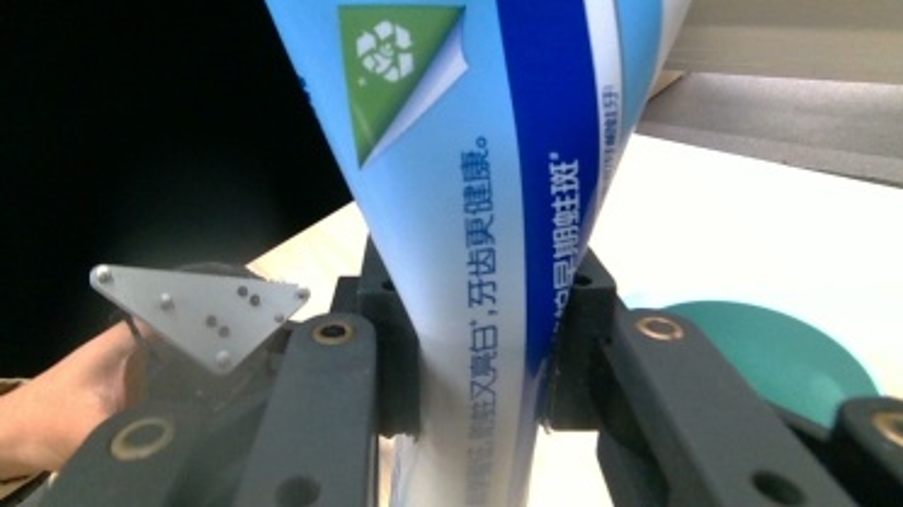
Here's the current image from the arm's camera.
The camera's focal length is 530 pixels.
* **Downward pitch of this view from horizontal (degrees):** 34°
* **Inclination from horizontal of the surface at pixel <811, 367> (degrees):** 83°
